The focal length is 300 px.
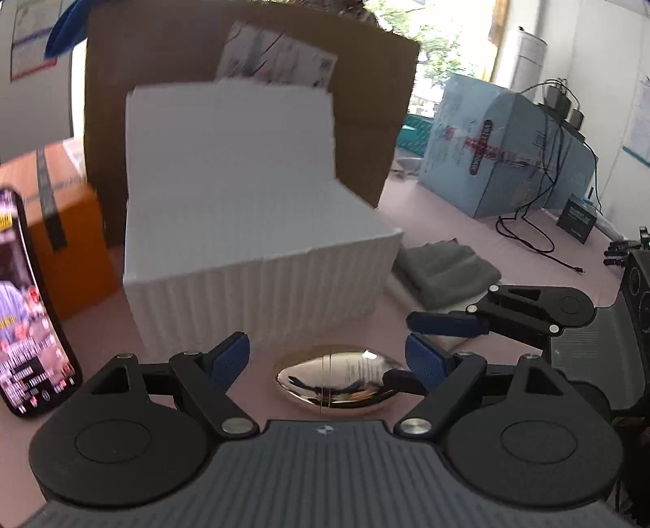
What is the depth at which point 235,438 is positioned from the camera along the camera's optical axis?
57mm

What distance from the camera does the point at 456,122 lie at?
1.760 ft

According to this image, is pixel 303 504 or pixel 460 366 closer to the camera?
pixel 303 504

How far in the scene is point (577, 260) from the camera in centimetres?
55.2

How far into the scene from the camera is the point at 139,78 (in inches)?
8.31

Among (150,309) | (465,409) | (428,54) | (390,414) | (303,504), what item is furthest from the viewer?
(428,54)

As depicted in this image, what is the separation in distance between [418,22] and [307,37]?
4029 mm

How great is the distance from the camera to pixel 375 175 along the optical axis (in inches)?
17.47

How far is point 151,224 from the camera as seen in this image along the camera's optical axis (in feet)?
0.691

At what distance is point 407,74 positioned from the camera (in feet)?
1.160

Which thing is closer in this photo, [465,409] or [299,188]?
[465,409]

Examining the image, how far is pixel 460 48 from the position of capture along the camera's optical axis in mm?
2682

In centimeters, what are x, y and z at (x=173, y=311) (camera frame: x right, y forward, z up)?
(-9.9, 18.0, -3.0)

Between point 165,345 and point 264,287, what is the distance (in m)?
0.085

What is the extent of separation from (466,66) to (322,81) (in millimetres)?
3533

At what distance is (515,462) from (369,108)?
1.326 feet

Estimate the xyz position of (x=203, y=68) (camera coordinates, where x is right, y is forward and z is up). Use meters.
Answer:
(-0.122, 0.239, 0.197)

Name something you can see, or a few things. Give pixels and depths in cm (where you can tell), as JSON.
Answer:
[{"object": "pink worktop", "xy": [447, 220], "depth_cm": 53.3}, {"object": "orange box", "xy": [78, 252], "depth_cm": 19.8}, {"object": "light blue box", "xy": [503, 159], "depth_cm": 50.3}, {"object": "white foam block", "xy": [251, 243]}, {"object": "phone", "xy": [28, 317]}]
